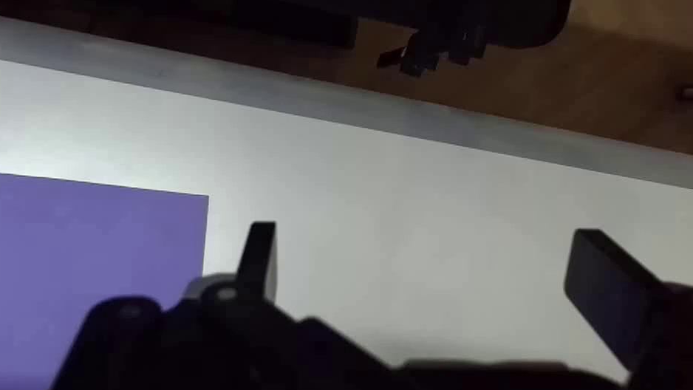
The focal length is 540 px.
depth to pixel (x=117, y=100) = 18.0 inches
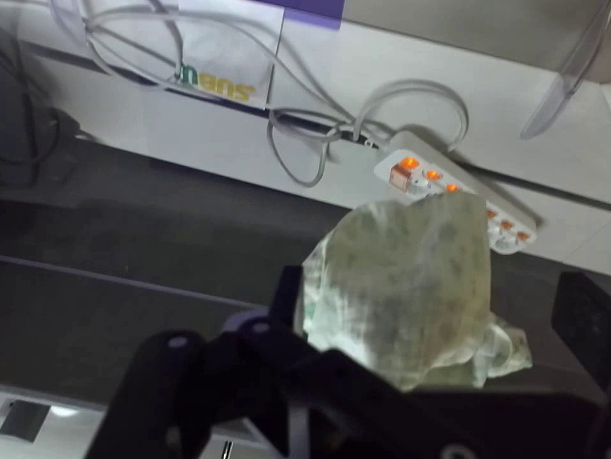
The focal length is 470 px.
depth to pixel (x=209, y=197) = 31.9 inches
